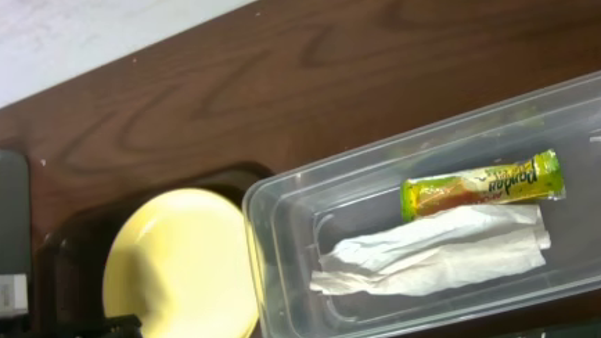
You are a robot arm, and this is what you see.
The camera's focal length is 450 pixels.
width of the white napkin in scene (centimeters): 6.2
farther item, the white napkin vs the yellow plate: yellow plate
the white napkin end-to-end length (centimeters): 19.4
